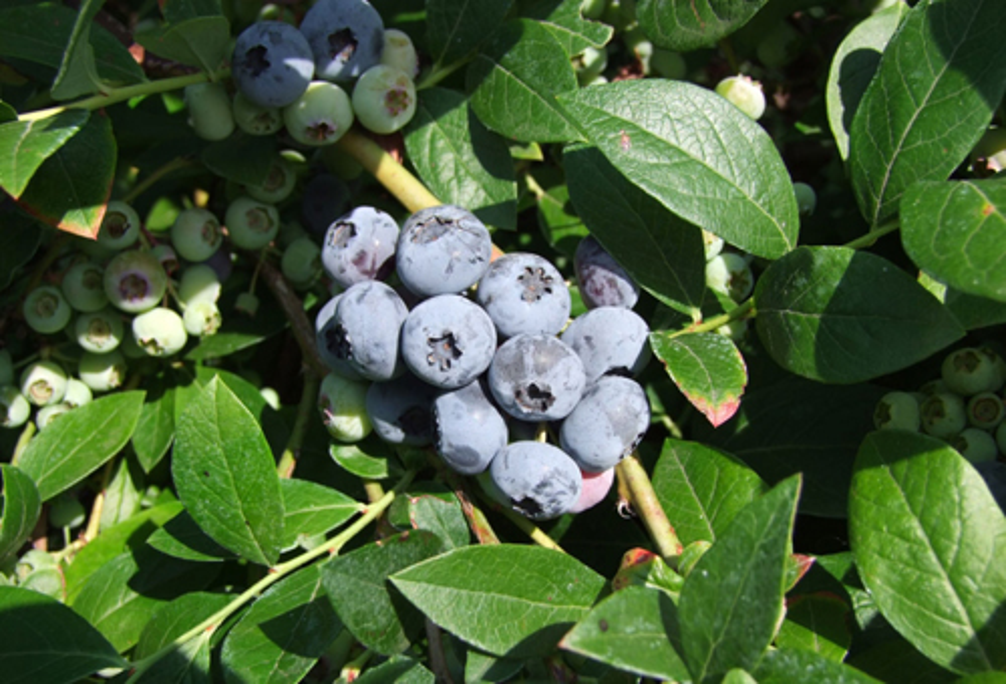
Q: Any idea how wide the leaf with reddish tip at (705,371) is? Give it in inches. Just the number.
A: 0.4
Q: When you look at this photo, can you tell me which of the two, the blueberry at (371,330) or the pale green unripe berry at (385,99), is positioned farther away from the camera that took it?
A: pale green unripe berry
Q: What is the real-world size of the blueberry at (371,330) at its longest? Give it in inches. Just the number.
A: 0.6
